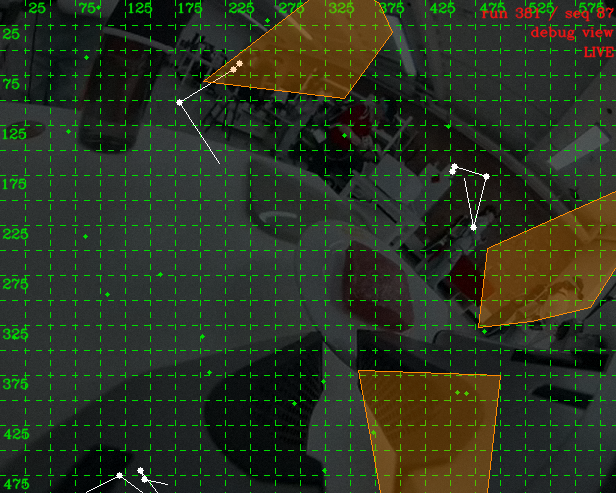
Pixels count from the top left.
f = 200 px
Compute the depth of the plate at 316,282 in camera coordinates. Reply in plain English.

The camera sees the plate at 316,282 at a depth of 0.13 meters.

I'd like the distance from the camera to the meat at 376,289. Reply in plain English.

Measured from the camera, the meat at 376,289 is 0.13 meters away.

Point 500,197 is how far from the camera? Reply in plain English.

Point 500,197 has a depth from the camera of 2.45 meters.

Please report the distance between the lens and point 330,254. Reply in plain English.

Point 330,254 appears at a camera distance of 0.14 meters.

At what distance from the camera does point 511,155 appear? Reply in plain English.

The distance between the lens and point 511,155 is 2.07 meters.

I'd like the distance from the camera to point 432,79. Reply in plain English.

The distance between the lens and point 432,79 is 2.25 meters.

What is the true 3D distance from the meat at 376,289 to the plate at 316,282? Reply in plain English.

Straight-line distance, the meat at 376,289 to the plate at 316,282: 0.04 meters.

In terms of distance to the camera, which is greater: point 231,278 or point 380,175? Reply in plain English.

Of the two, point 231,278 and point 380,175, the farther is point 380,175.

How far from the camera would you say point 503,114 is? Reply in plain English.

The estimated depth of point 503,114 from the camera is 1.78 meters.

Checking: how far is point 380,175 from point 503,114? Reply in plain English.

Taking depth into account, point 380,175 and point 503,114 are 2.71 meters apart.

